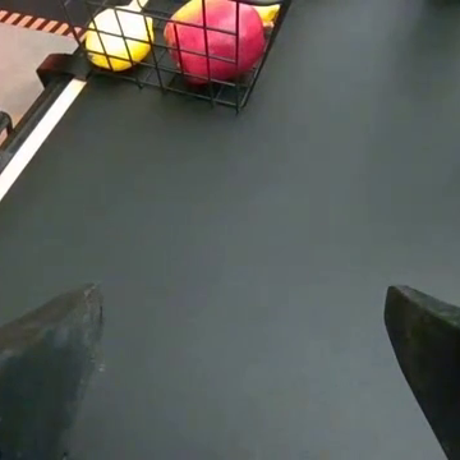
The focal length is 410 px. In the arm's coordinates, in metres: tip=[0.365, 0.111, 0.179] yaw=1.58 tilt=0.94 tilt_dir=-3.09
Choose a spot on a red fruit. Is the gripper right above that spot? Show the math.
Red fruit: at (183, 36)
Going straight down, the gripper lands at: (241, 416)
Error right in the picture ≈ -0.041 m
Error up in the picture ≈ 0.295 m
Picture right, in the arm's axes = (cos(yaw), sin(yaw)) = (cos(1.58), sin(1.58)) = (-0.009, 1.000)
Picture up, in the arm's axes = (-sin(yaw), cos(yaw)) = (-1.000, -0.009)
Move = error right × picture right + error up × picture up = -0.041 × (-0.009, 1.000) + 0.295 × (-1.000, -0.009) = (-0.295, -0.044) m
Goal = tip + move = (0.365, 0.111) + (-0.295, -0.044) = (0.070, 0.067) m
Distance to move = √((-0.295)² + (-0.044)²) = 0.298 m
Lined up (within 0.02 m)? 0.298 ≥ 0.02, so no
